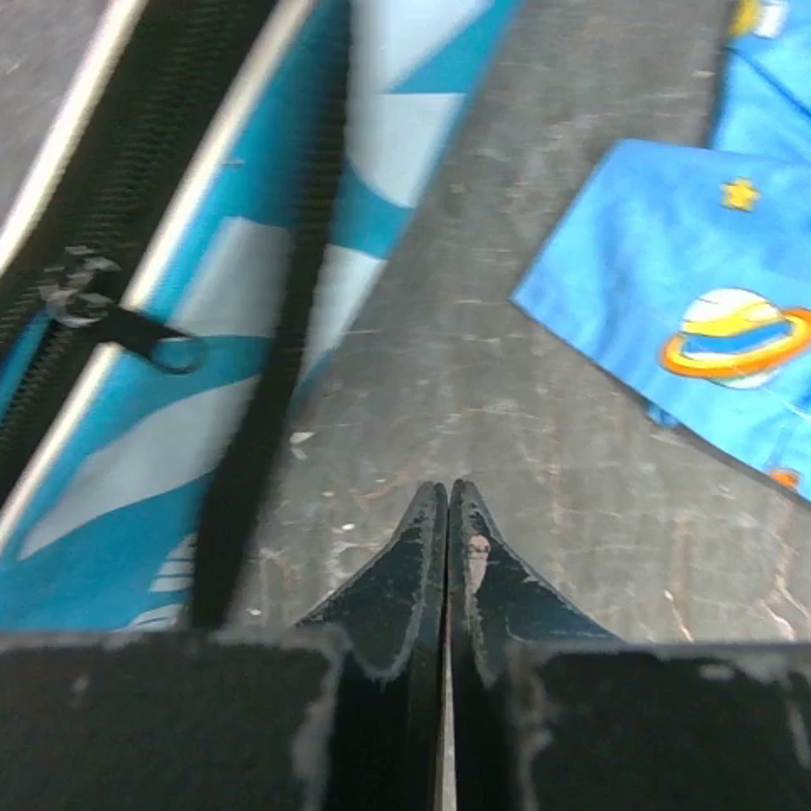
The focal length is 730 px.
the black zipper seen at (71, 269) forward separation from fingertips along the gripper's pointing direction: 0.3 in.
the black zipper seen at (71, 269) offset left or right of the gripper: Left by 2.3 in.
